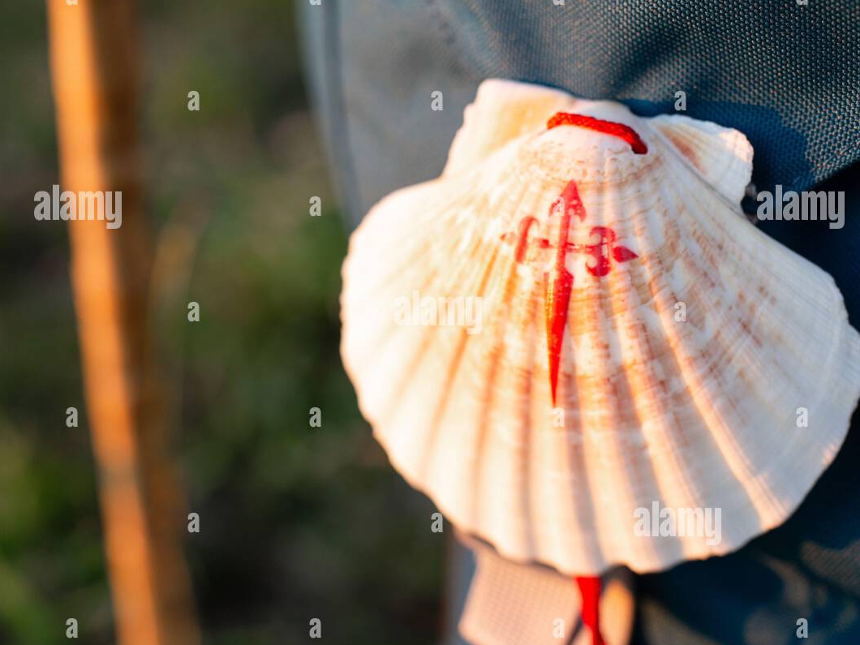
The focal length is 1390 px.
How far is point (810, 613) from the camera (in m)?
0.302
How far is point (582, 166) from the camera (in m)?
0.268
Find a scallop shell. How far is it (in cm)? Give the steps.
Pixel: (595, 337)
Edge pixels: (375, 207), (818, 472)
Size in pixels = √((818 - 375)² + (472 - 207)²) = 516 px
Real size ≈ 10.4 cm
Distance = focal length · real size / size in pixels = 1390 · 10.4 / 516 = 28.0 cm
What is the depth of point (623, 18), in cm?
27.2
